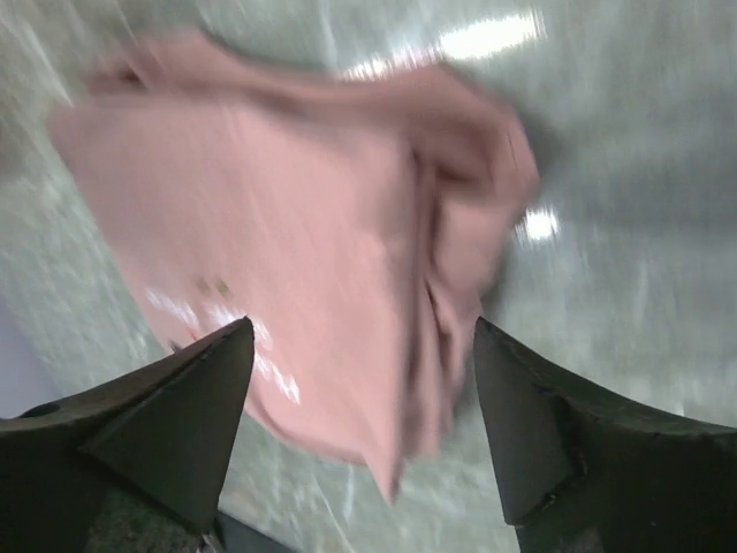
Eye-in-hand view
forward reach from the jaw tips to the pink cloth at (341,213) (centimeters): 4.7
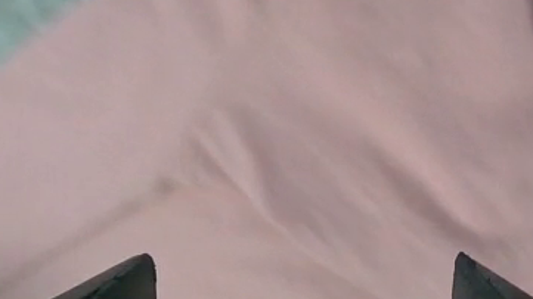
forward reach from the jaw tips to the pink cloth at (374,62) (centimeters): 14.8
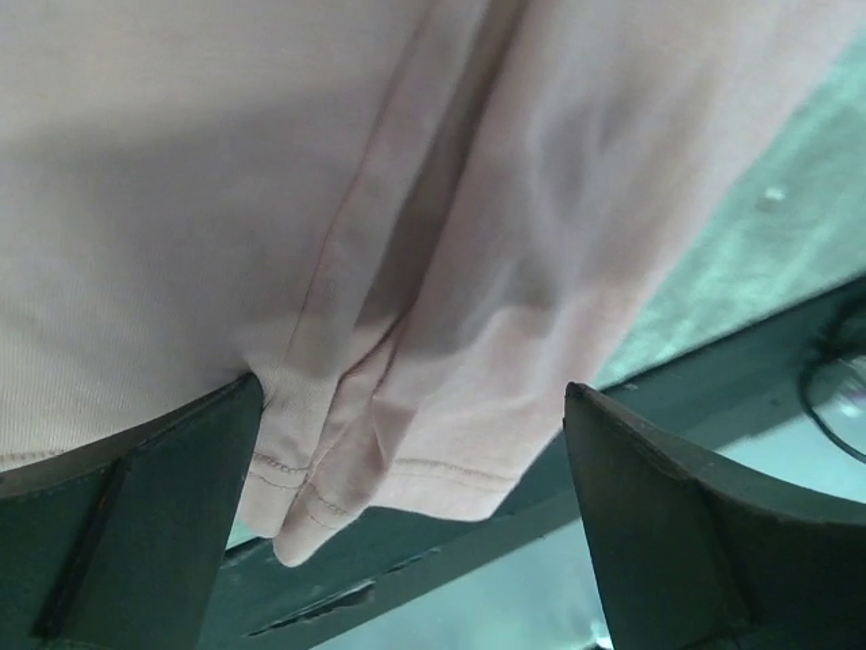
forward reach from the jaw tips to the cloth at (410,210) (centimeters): 2.3
